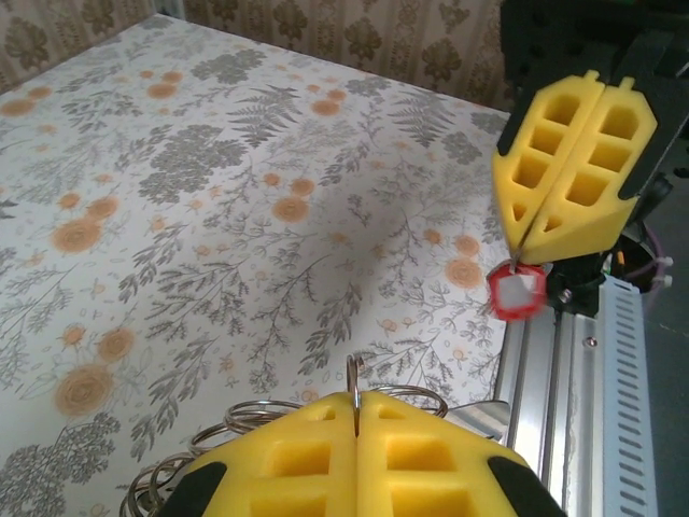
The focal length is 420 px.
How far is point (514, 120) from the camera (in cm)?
15.3
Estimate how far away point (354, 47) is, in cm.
74.1
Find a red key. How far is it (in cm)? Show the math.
Pixel: (515, 291)
Opposite edges: (490, 291), (545, 291)
Apparent span = 545 − 490 = 55 px
True span ≈ 2.0 cm
Distance from the camera = focal length × true span ÷ apparent span = 420 × 2.0 ÷ 55 = 15.3 cm
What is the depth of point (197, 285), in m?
0.401
